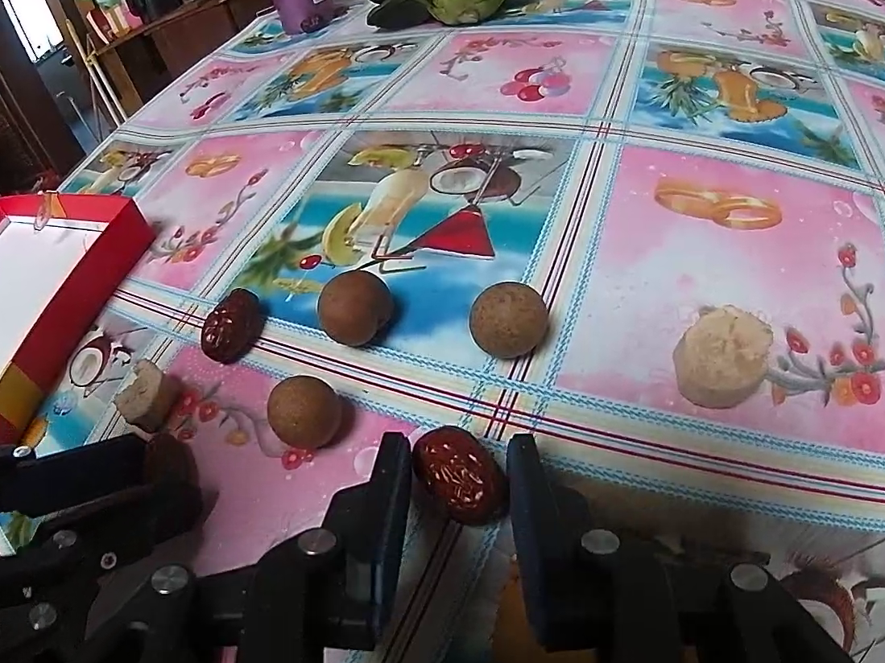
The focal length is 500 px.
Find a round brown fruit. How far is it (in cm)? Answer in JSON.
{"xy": [353, 306], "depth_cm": 15.2}
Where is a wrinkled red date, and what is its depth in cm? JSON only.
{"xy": [456, 470], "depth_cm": 11.2}
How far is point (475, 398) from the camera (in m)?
0.144
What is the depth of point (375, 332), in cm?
15.8
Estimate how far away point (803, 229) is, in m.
0.159
